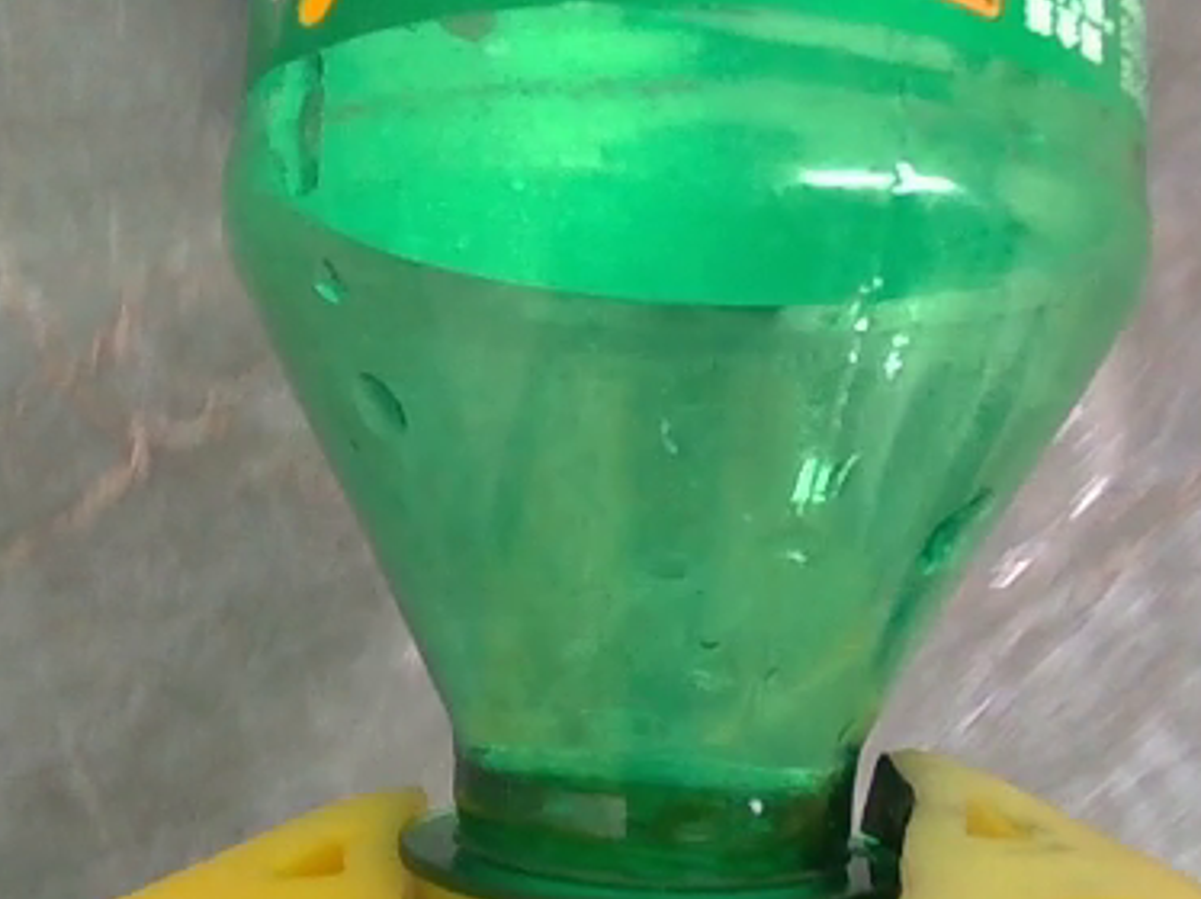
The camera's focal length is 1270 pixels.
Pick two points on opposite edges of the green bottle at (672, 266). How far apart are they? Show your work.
Real size ≈ 5.4 cm
Endpoints: (242, 266), (1141, 266)
Size in the image = 1141 − 242 = 899 px
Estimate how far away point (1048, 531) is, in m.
0.25
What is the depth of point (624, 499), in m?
0.07
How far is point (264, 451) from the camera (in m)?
0.20
